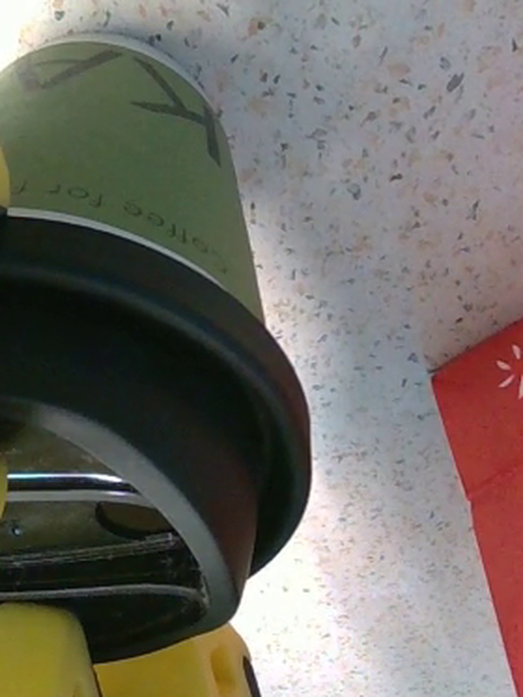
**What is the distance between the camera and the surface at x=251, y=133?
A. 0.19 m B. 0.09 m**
A

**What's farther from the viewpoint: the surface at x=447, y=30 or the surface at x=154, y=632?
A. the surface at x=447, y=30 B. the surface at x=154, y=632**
A

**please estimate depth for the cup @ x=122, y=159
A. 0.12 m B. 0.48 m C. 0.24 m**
A

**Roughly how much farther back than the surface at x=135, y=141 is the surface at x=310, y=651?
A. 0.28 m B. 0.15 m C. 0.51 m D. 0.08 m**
A

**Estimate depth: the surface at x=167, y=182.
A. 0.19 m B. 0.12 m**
B

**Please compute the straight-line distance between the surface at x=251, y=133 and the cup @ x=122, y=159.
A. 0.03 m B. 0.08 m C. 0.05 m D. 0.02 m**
B

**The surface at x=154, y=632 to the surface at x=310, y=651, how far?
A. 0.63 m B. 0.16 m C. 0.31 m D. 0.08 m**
C

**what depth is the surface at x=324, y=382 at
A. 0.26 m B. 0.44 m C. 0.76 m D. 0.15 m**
A

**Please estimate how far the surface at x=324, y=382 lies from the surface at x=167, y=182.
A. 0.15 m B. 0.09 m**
A

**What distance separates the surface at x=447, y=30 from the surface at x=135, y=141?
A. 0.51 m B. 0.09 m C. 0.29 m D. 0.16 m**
B

